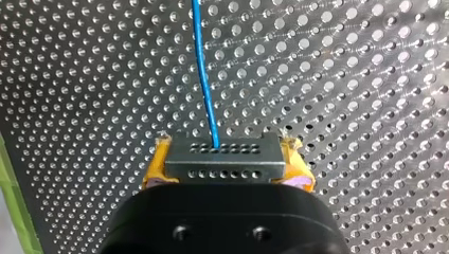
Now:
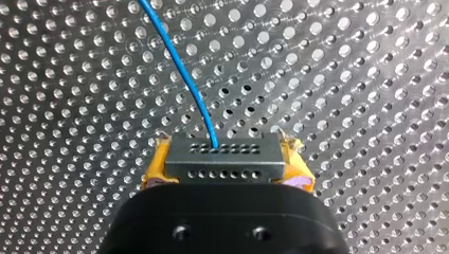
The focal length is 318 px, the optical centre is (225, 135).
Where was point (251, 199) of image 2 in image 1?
on the gripper
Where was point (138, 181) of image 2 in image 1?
hidden
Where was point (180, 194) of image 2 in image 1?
on the gripper
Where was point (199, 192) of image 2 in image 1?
on the gripper
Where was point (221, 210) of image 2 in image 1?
on the gripper
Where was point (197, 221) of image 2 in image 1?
on the gripper
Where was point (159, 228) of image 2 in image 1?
on the gripper
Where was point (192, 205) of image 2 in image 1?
on the gripper
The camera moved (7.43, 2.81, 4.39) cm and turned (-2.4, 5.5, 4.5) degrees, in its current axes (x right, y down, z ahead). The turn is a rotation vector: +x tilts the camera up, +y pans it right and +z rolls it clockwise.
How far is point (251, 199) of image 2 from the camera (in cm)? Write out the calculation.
In image 1: it moves with the camera, so can't triangulate
Depth ≈ 8.3 cm
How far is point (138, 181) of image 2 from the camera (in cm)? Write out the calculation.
In image 1: hidden, so can't triangulate
Depth ≈ 33.4 cm
